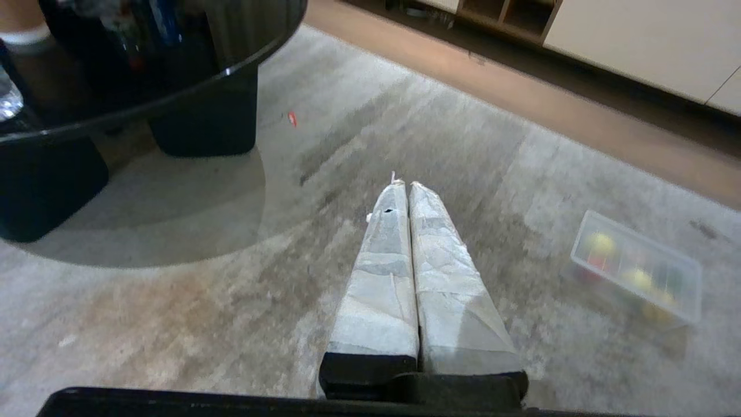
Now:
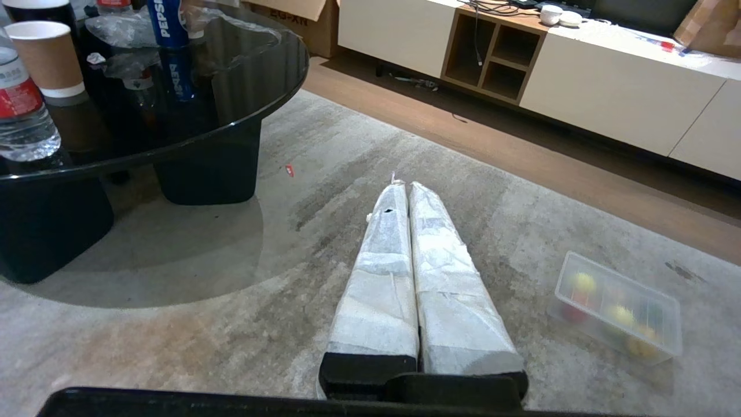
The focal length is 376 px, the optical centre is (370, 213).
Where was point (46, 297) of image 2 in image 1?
[45, 256]
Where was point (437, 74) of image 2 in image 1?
[454, 6]
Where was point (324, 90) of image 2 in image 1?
[329, 26]
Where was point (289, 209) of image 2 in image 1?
[292, 162]
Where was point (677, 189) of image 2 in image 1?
[711, 139]
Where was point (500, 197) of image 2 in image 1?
[517, 148]
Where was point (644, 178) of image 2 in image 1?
[674, 127]
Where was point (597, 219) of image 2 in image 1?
[620, 174]
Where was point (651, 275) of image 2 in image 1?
[673, 235]
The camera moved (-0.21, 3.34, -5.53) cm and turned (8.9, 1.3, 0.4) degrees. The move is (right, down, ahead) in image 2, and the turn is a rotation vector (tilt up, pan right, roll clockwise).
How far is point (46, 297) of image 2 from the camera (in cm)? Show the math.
In image 1: (45, 256)
Lens distortion: small
Without the rotation = (45, 256) rotated by (-8.9, -1.3, -0.4) degrees = (20, 321)
Parallax in x = 20 - 46 = -26 px
Pixels from centre = 20 - 370 = -350 px
Depth = (focal length * move right - pixels from centre * move ahead) / parallax = (376 * (-0.21) - (-350) * (-5.53)) / (-26) = (-78.96 - 1935.5) / (-26) = -2014.46 / (-26) = 77.5 cm
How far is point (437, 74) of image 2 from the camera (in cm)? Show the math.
In image 1: (454, 6)
Lens distortion: small
Without the rotation = (454, 6) rotated by (-8.9, -1.3, -0.4) degrees = (439, 77)
Parallax in y = 77 - 74 = 3 px, too small to triangulate
Estimated depth ≈ 171.0 cm
